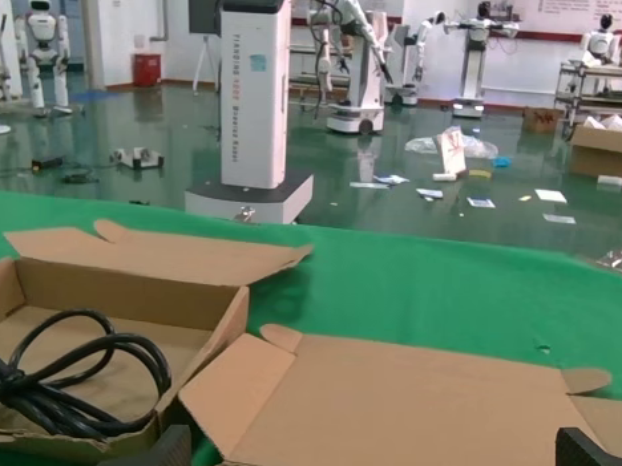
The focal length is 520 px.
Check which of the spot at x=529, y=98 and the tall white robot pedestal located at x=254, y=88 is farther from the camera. the spot at x=529, y=98
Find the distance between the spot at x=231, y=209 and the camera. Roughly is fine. 252 cm
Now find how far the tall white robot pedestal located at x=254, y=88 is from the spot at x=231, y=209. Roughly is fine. 59 cm
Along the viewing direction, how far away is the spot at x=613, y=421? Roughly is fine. 40 cm
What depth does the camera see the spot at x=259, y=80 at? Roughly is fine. 249 cm
